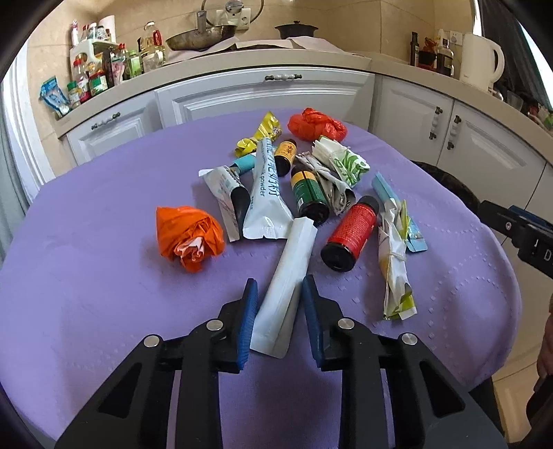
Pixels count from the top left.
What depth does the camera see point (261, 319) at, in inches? About 4.2 in from the camera.
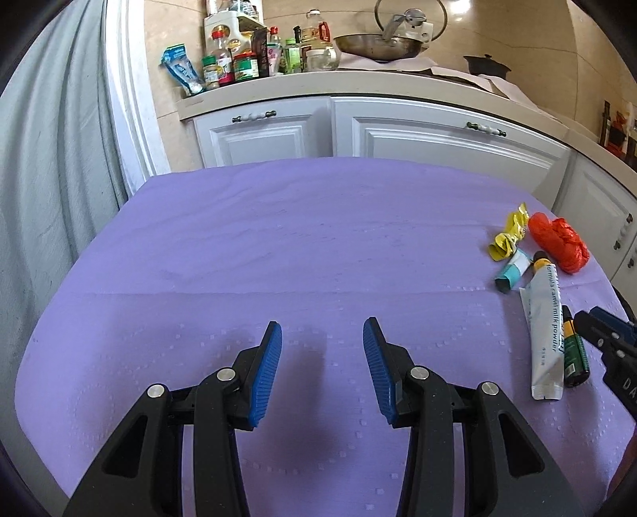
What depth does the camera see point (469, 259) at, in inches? About 7.8 in from the camera.
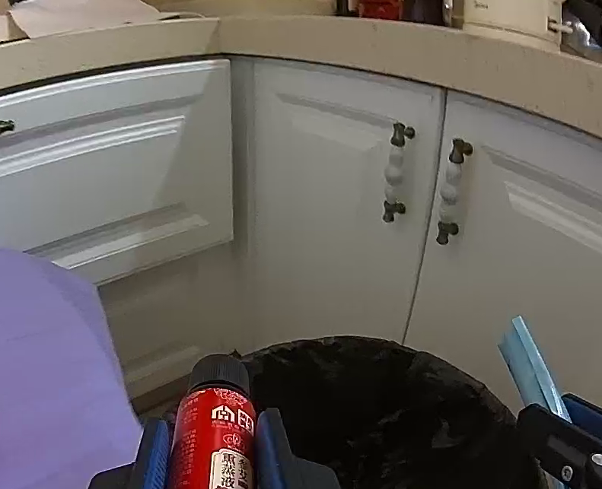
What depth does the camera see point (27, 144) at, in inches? About 19.8 in from the camera.
